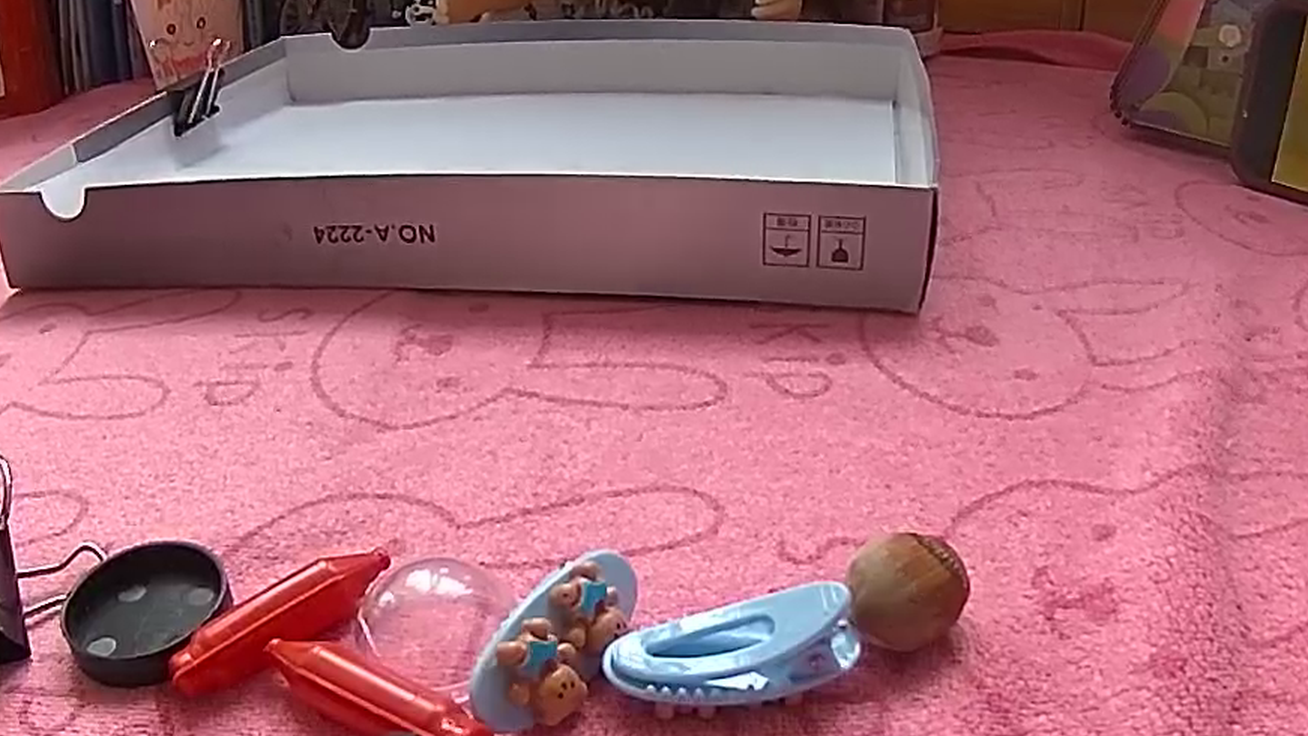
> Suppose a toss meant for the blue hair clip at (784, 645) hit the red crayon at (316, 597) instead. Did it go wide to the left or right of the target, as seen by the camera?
left
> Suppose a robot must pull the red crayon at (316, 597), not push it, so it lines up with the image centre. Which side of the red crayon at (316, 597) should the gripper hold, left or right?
right
